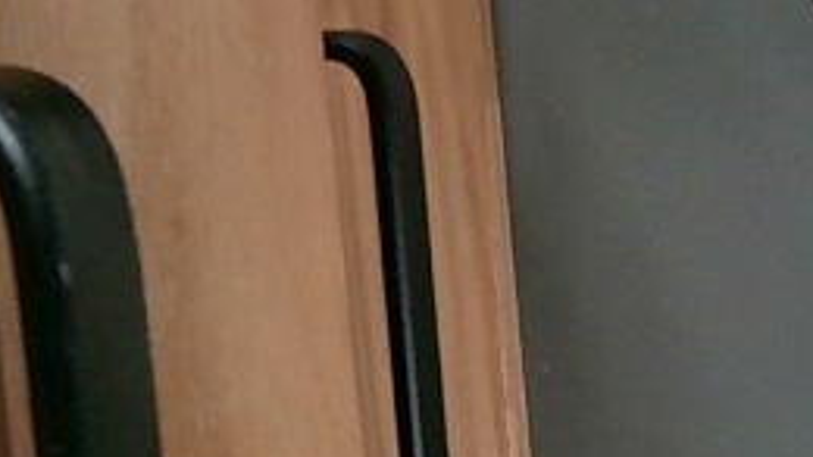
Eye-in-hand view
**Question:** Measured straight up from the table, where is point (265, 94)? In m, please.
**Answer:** 0.18 m

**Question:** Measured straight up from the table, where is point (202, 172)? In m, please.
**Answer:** 0.20 m

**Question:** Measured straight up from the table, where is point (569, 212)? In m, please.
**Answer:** 0.00 m

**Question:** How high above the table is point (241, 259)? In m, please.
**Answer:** 0.19 m

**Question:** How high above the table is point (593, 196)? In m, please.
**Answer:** 0.00 m

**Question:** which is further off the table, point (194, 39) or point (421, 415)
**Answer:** point (194, 39)

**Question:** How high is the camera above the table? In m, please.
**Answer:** 0.37 m

